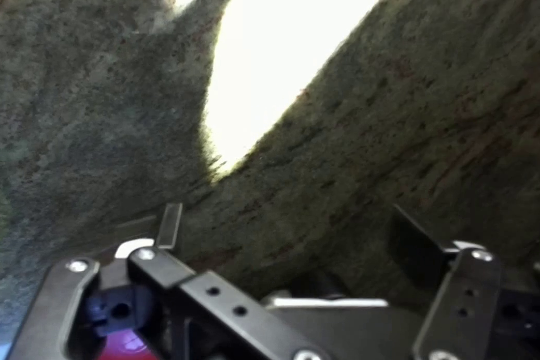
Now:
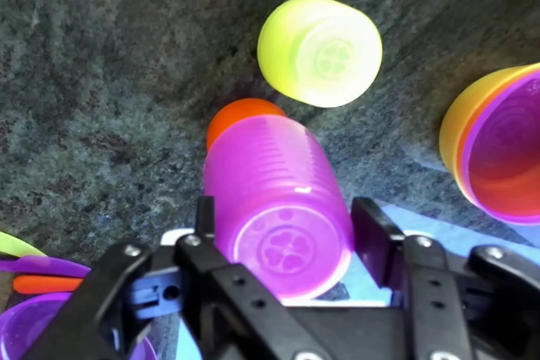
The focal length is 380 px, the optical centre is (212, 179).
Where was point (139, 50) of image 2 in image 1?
out of view
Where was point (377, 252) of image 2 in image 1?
on the gripper
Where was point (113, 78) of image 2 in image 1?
out of view
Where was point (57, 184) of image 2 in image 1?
out of view
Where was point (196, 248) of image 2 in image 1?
on the gripper
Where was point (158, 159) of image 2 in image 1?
out of view
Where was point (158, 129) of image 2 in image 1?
out of view
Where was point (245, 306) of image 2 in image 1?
on the gripper
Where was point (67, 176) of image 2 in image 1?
out of view
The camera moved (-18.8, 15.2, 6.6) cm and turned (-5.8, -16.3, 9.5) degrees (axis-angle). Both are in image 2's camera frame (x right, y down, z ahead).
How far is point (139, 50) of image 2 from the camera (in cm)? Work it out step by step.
Same point in image 1: out of view, so can't triangulate
Depth ≈ 30.2 cm
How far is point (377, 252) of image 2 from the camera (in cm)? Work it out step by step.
Same point in image 1: it moves with the camera, so can't triangulate
Depth ≈ 13.8 cm
